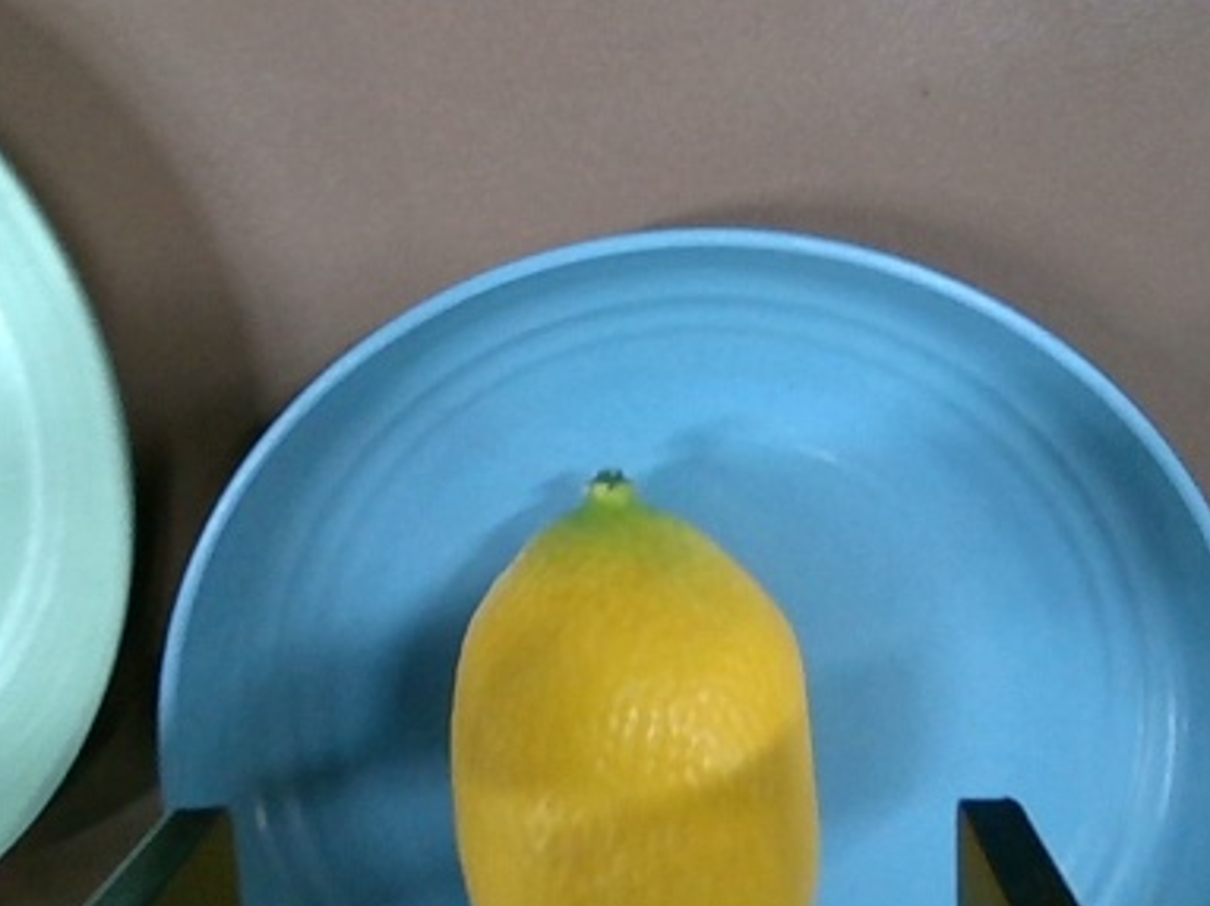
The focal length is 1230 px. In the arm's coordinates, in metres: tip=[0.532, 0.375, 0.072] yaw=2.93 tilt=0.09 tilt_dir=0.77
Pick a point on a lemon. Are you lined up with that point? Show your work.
Lemon: at (627, 733)
Going straight down, the gripper lands at: (607, 777)
Offset right in the picture ~ 0.003 m
Offset up in the picture ~ 0.005 m
Picture right, in the arm's axes = (cos(yaw), sin(yaw)) = (cos(2.93), sin(2.93)) = (-0.978, 0.210)
Picture up, in the arm's axes = (-sin(yaw), cos(yaw)) = (-0.210, -0.978)
Move = offset right * picture right + offset up * picture up = 0.003 * (-0.978, 0.210) + 0.005 * (-0.210, -0.978) = (-0.004, -0.004) m
New position = tip + move = (0.532, 0.375) + (-0.004, -0.004) = (0.528, 0.371) m
Distance to move = sqrt((-0.004)**2 + (-0.004)**2) = 0.006 m
Lined up (within 0.02 m)? 0.006 < 0.02, so yes
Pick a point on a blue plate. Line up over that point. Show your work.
Blue plate: at (993, 557)
Going straight down, the gripper lands at: (607, 777)
Offset right in the picture ~ 0.064 m
Offset up in the picture ~ 0.015 m
Picture right, in the arm's axes = (cos(yaw), sin(yaw)) = (cos(2.93), sin(2.93)) = (-0.978, 0.210)
Picture up, in the arm's axes = (-sin(yaw), cos(yaw)) = (-0.210, -0.978)
Move = offset right * picture right + offset up * picture up = 0.064 * (-0.978, 0.210) + 0.015 * (-0.210, -0.978) = (-0.066, -0.001) m
New position = tip + move = (0.532, 0.375) + (-0.066, -0.001) = (0.466, 0.374) m
Distance to move = sqrt((-0.066)**2 + (-0.001)**2) = 0.066 m
Already lined up (within 0.02 m)? 0.066 >= 0.02, so no
